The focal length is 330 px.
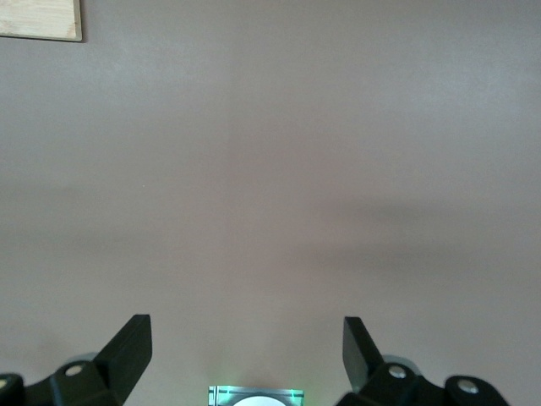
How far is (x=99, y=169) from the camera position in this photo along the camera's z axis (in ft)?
1.801

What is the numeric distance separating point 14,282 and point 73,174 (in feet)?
0.800

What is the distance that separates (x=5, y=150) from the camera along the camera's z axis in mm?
539

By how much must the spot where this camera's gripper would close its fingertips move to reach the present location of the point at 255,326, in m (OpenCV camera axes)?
(-0.022, 0.175, 0.466)

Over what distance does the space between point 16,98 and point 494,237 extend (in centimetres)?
84.5

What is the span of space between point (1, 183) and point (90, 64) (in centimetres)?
25.9

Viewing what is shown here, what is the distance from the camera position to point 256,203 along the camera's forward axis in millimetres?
568

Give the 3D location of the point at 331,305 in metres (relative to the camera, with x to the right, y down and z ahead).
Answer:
(0.112, 0.193, 0.620)

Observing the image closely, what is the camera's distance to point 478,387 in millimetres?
93

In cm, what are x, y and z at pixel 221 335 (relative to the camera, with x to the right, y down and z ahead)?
(-9.9, 25.5, 63.4)

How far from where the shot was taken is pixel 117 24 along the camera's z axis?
19.38 inches

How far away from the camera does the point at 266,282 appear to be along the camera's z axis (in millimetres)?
606

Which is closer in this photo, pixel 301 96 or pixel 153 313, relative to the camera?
pixel 301 96

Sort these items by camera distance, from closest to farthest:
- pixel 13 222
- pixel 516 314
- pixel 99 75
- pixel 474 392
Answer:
pixel 474 392, pixel 99 75, pixel 13 222, pixel 516 314

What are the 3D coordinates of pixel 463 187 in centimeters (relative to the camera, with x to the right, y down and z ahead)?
(33.2, -2.9, 56.4)

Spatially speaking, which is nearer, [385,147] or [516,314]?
[385,147]

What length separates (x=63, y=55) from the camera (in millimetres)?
502

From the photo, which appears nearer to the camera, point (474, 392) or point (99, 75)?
point (474, 392)

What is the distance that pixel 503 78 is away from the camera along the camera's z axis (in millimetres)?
519

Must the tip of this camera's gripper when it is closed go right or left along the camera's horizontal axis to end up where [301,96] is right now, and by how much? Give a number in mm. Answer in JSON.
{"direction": "right", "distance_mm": 57}

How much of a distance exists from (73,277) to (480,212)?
746 mm

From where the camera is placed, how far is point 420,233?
23.04 inches

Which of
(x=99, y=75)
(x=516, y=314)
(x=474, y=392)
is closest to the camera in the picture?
(x=474, y=392)

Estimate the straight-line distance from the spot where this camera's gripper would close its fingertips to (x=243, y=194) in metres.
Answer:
0.409

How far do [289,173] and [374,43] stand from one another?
0.242 meters

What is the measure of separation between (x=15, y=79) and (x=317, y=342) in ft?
2.266

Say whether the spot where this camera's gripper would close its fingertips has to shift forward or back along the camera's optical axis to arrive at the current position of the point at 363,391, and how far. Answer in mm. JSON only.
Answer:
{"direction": "back", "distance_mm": 68}
